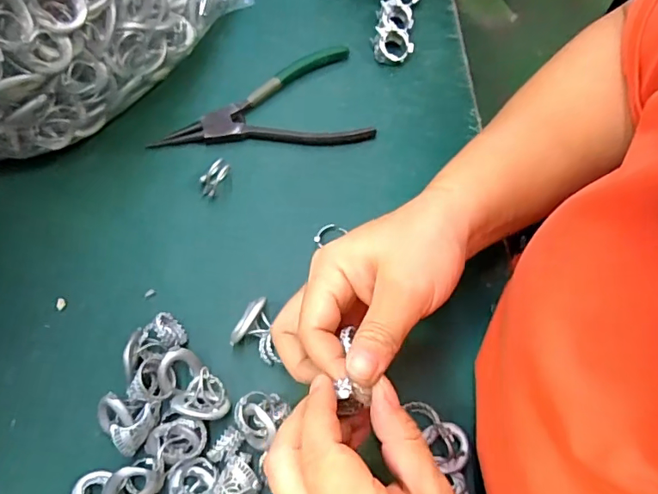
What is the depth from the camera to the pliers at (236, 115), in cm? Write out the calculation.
Edge pixels: (148, 147), (376, 131)
Real size across the view ≈ 18.7 cm
Size in pixels = √((376 - 148)² + (147 - 131)²) = 229 px
Focal length ≈ 500 px
Distance = focal length · real size / size in pixels = 500 · 18.7 / 229 = 40.8 cm
